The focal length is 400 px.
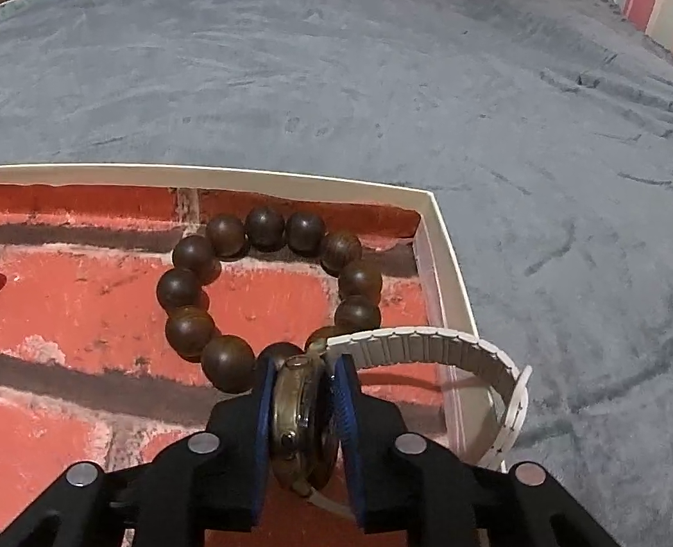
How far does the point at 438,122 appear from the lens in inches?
12.37

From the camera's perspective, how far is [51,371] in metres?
0.127

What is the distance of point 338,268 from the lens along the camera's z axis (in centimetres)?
18.1

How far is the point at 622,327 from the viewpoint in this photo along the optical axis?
7.58 inches

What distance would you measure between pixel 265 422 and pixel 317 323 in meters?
0.081

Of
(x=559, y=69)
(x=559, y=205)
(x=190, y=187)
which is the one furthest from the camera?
(x=559, y=69)

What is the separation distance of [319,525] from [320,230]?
0.416 feet

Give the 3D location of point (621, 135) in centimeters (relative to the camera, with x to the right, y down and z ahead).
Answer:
(34.8, -16.3, 36.5)

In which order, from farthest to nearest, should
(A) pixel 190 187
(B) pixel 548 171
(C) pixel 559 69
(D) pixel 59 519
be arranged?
(C) pixel 559 69, (B) pixel 548 171, (A) pixel 190 187, (D) pixel 59 519

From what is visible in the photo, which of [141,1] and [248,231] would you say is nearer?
[248,231]

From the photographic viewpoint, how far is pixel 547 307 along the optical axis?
19.7cm

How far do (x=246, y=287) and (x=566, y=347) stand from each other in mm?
163

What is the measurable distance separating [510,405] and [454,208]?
164mm

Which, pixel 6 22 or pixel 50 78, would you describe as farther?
pixel 6 22

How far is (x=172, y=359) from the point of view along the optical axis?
0.144m

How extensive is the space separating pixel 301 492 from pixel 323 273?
4.08 inches

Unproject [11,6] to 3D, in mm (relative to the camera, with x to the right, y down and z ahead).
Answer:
(-1328, -1142, 941)

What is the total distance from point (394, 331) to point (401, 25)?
606 millimetres

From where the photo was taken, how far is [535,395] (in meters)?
0.161

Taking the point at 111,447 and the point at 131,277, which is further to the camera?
the point at 131,277

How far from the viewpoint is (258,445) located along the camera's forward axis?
0.079 meters

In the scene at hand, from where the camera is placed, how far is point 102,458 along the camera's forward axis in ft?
0.367

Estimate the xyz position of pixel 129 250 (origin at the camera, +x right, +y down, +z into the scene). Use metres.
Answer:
(-0.100, -0.011, 0.175)
